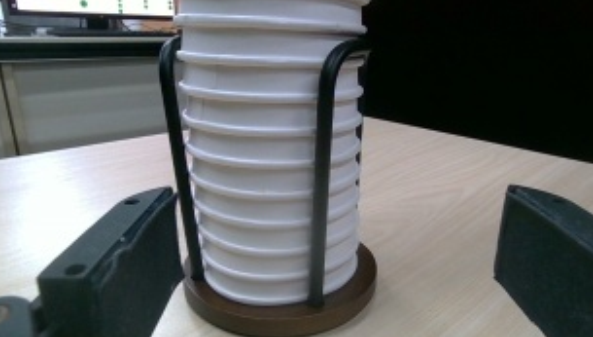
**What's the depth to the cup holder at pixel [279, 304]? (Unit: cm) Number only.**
19.7

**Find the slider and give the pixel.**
can't see any slider

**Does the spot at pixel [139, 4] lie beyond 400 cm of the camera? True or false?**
false

